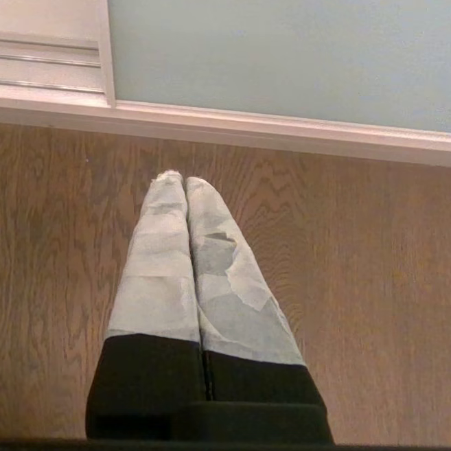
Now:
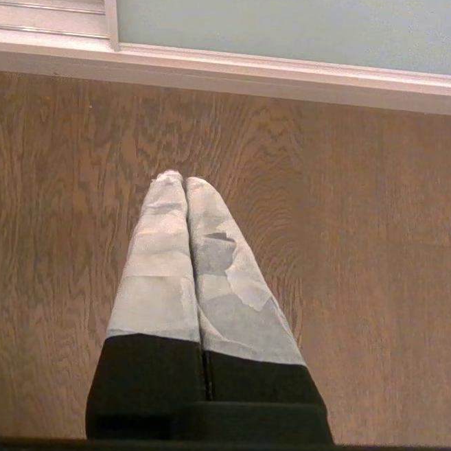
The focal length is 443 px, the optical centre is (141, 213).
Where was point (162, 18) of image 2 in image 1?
[160, 80]
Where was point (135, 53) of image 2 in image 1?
[132, 109]
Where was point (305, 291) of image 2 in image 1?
[308, 355]
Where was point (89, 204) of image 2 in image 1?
[85, 264]
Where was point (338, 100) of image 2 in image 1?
[343, 153]
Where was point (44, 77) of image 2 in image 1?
[38, 129]
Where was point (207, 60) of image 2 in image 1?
[207, 116]
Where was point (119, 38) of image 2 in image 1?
[116, 96]
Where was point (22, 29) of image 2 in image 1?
[15, 83]
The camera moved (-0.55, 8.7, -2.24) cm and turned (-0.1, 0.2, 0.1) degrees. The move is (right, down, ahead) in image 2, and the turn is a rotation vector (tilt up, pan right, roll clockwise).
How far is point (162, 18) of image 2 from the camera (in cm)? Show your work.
Match in image 1: (160, 80)
Lens distortion: small
With the camera's turn undone = (160, 80) rotated by (0.1, -0.2, -0.1) degrees = (158, 79)
Shift in y = 79 − 18 = 61 px
Pixels from centre = 79 − 213 = -134 px
Depth = (focal length × move down − pixels from centre × move ahead) / shift = (443 × 8.7 − (-134) × (-2.24)) / 61 = (3854.1 − 300.16) / 61 = 3553.94 / 61 = 58.3 cm
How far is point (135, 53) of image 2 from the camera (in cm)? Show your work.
Match in image 1: (132, 109)
Lens distortion: small
With the camera's turn undone = (132, 109) rotated by (0.1, -0.2, -0.1) degrees = (130, 108)
Shift in y = 108 − 53 = 55 px
Pixels from centre = 108 − 213 = -105 px
Depth = (focal length × move down − pixels from centre × move ahead) / shift = (443 × 8.7 − (-105) × (-2.24)) / 55 = (3854.1 − 235.2) / 55 = 3618.9 / 55 = 65.8 cm
